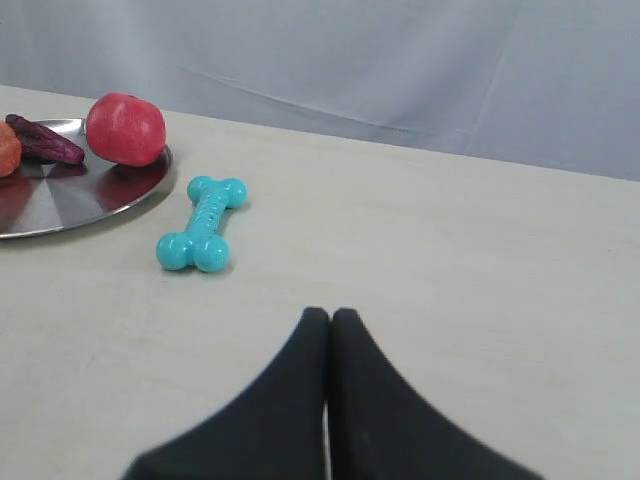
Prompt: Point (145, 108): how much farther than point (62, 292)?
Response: Something like 155 mm.

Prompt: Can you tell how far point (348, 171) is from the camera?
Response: Somewhere near 604 mm.

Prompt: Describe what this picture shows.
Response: A turquoise toy bone lies on a pale tabletop near a metal plate holding a red, an orange and a dark purplish item, with a dark gripper at the bottom of the view.

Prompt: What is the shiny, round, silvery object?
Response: It is a metal plate or tray.

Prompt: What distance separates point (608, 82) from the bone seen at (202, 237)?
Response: About 849 mm.

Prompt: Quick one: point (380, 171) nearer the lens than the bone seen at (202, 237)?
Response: Nope

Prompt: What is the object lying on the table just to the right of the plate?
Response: It is a turquoise toy bone.

